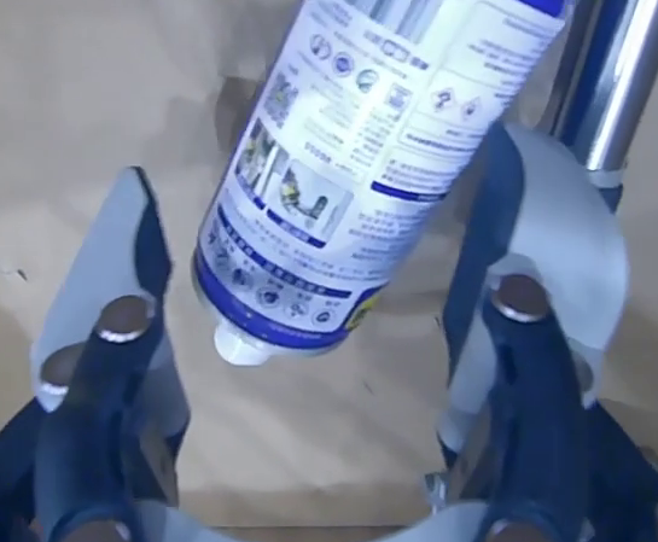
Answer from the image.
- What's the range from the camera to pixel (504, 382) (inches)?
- 3.2 inches.
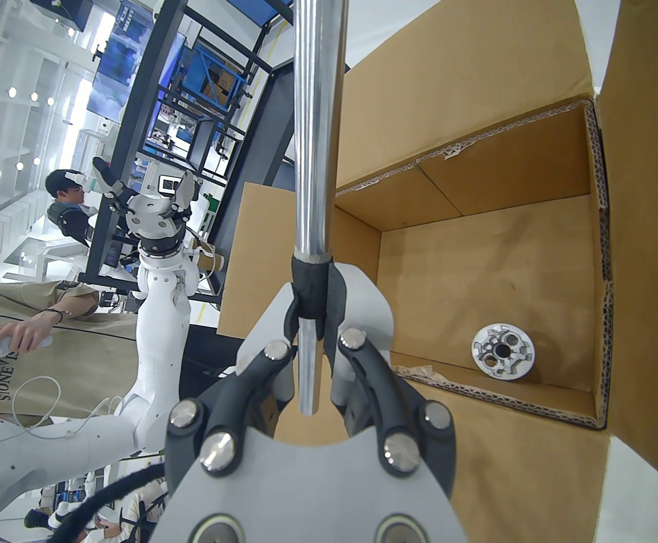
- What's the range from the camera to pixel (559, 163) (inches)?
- 9.0 inches.
